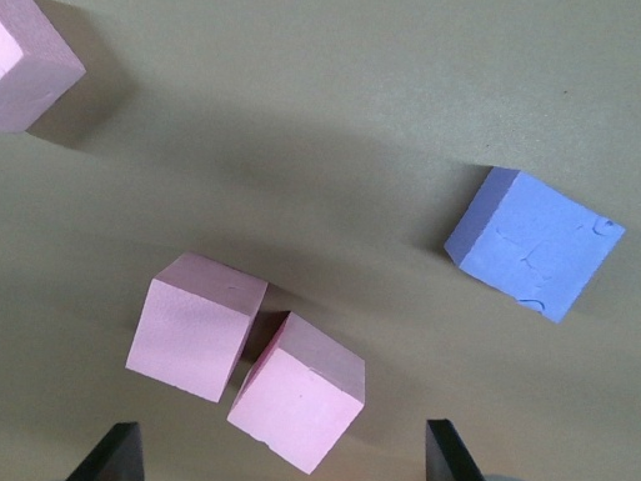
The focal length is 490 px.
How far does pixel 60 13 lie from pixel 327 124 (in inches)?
7.23

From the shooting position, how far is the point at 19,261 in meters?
0.343

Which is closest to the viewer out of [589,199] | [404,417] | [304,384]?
[304,384]

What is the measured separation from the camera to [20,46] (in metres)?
0.253

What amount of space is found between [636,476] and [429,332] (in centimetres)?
17.8

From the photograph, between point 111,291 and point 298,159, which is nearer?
point 298,159

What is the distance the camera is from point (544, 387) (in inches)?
12.76

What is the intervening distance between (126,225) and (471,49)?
0.248 metres

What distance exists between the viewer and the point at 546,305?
0.833 feet

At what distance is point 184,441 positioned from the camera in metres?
0.360

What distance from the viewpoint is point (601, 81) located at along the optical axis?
0.931 feet

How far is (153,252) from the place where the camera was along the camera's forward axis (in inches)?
13.05

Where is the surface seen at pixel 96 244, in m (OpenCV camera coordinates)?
(-0.156, 0.003, 0.334)

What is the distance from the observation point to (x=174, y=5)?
0.978ft

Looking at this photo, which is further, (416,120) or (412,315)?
(412,315)

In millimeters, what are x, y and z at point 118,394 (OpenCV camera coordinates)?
(-152, 115, 357)

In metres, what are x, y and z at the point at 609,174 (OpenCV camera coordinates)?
(0.175, -0.040, 0.293)

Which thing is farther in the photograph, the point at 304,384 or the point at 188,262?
the point at 188,262

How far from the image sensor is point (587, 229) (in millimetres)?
244

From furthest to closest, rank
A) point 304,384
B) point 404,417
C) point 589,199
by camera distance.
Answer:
point 404,417
point 589,199
point 304,384

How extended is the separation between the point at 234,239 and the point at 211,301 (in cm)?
6.6

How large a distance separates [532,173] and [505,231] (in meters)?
0.070

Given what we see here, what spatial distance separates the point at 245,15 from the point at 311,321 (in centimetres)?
20.0
